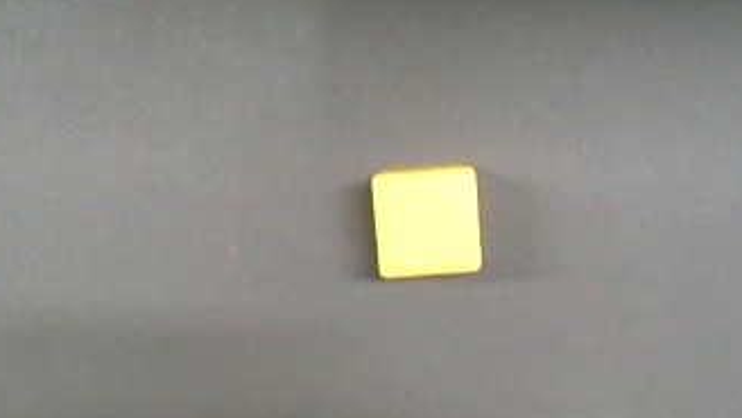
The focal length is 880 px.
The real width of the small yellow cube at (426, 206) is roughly 4.9 centimetres.
